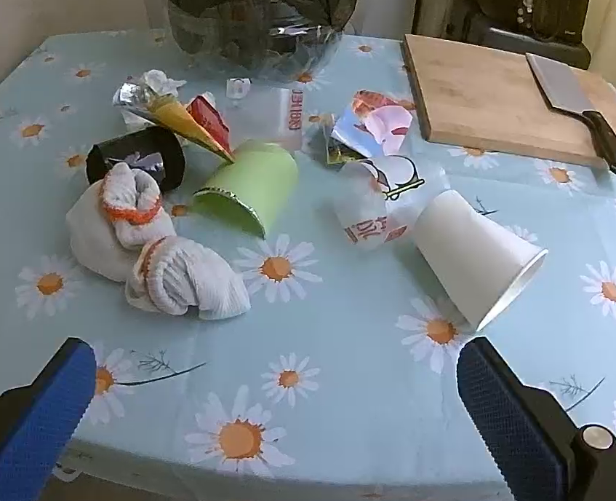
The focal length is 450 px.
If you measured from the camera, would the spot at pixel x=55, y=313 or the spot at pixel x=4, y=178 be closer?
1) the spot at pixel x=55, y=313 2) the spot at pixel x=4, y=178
1

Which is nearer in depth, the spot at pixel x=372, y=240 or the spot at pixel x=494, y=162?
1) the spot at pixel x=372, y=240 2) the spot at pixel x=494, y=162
1

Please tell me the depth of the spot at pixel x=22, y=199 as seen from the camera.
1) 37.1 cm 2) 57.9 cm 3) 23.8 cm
1

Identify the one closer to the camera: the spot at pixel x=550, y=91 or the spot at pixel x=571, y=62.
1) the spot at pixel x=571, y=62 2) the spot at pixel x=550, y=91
2

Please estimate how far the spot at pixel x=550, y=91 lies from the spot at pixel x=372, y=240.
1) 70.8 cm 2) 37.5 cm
2

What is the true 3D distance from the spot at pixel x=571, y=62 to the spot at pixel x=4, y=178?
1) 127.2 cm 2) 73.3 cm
1

